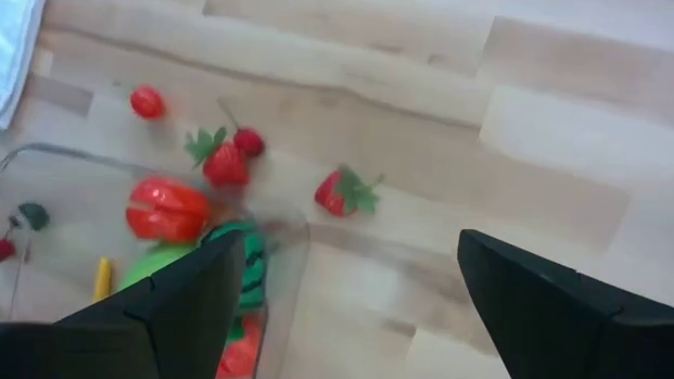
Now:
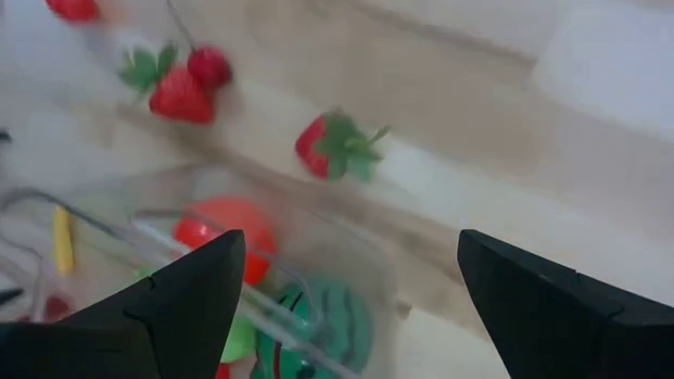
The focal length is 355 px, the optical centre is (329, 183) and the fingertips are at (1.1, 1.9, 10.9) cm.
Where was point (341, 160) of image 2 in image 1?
[352, 200]
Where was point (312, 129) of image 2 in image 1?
[330, 178]
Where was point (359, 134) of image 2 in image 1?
[363, 182]
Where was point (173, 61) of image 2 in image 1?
[222, 140]
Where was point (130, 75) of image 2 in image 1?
[193, 149]
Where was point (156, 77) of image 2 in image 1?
[212, 149]
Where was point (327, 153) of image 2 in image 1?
[342, 195]
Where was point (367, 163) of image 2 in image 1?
[371, 202]
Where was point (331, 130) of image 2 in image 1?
[344, 178]
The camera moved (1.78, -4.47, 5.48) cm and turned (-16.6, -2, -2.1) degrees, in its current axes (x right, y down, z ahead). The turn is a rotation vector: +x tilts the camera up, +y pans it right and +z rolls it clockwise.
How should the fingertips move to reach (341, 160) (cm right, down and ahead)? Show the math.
Same point in image 1: (352, 200)
Lens distortion: small
Corrected for the turn = (352, 200) rotated by (16.6, 2, 2.1) degrees = (367, 96)
Shift in y = 96 − 160 = -64 px
Pixels from centre = 96 − 183 = -87 px
Depth = (focal length × move down − pixels from centre × move ahead) / shift = (355 × (-4.47) − (-87) × 5.48) / (-64) = (-1586.85 − (-476.76)) / (-64) = -1110.09 / (-64) = 17.3 cm
Right of the camera = (x − centre x) × depth / focal length = (341 − 329) × 17.3 / 355 = 0.6 cm
Down from the camera = (y − centre y) × depth / focal length = (160 − 183) × 17.3 / 355 = -1.1 cm
Offset = (right, down, depth) − fingertips = (0.6, -1.1, 17.3) − (1.1, 1.9, 10.9) = (-0.5, -3.0, 6.4) cm
Between the fingers? no
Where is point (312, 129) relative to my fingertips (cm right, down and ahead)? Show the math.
Same point in image 1: (330, 178)
Lens distortion: small
Corrected for the turn = (330, 178) rotated by (16.6, 2, 2.1) degrees = (345, 72)
Shift in y = 72 − 129 = -57 px
Pixels from centre = 72 − 183 = -111 px
Depth = (focal length × move down − pixels from centre × move ahead) / shift = (355 × (-4.47) − (-111) × 5.48) / (-57) = (-1586.85 − (-608.28)) / (-57) = -978.57 / (-57) = 17.2 cm
Right of the camera = (x − centre x) × depth / focal length = (312 − 329) × 17.2 / 355 = -0.8 cm
Down from the camera = (y − centre y) × depth / focal length = (129 − 183) × 17.2 / 355 = -2.6 cm
Offset = (right, down, depth) − fingertips = (-0.8, -2.6, 17.2) − (1.1, 1.9, 10.9) = (-1.9, -4.5, 6.3) cm
Between the fingers? no
